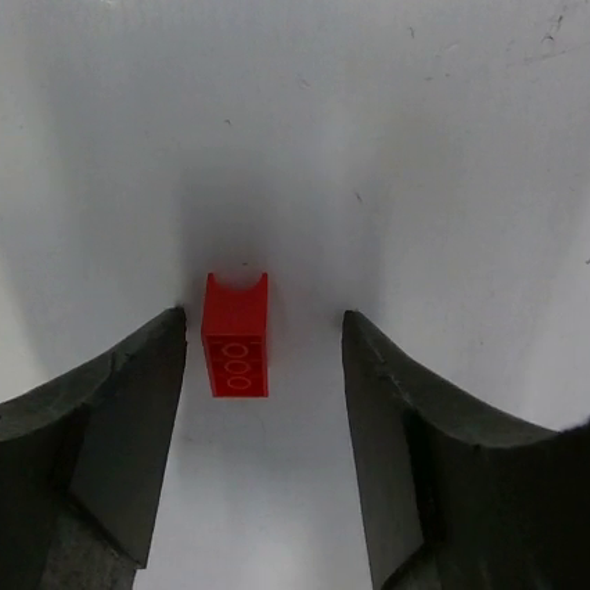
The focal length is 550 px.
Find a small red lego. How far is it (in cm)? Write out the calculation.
Location: (238, 335)
Edges: (201, 335), (266, 335)
Apparent span = 266 - 201 = 65 px
True span ≈ 1.6 cm
Depth = focal length · true span / apparent span = 550 · 1.6 / 65 = 13.5 cm
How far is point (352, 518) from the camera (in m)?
0.184
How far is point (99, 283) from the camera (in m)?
0.145
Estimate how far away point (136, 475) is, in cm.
10.1
